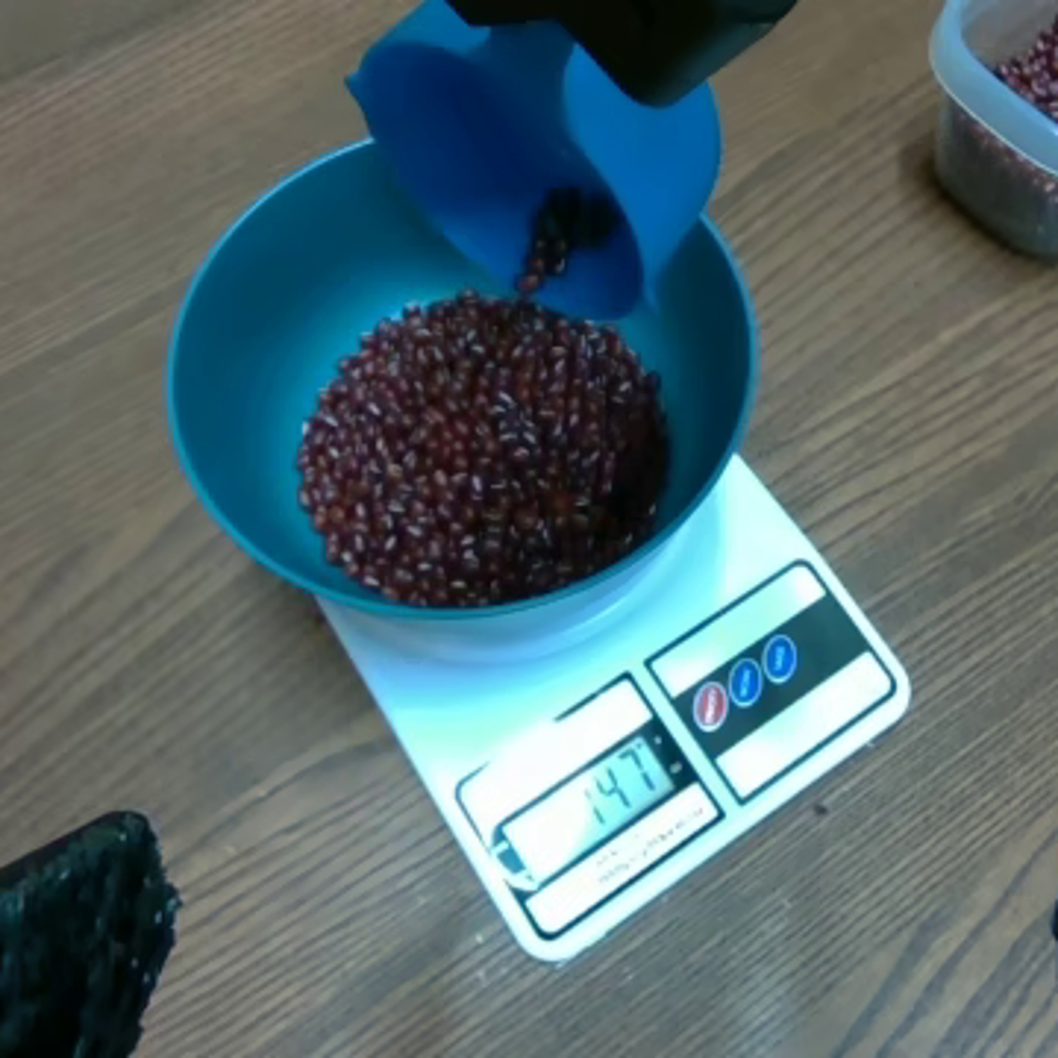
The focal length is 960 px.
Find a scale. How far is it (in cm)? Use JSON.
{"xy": [615, 736], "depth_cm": 30.9}
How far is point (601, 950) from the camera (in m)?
0.300
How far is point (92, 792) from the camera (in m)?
0.318
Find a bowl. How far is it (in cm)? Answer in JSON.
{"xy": [333, 254], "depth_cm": 31.8}
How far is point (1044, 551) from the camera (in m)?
0.358
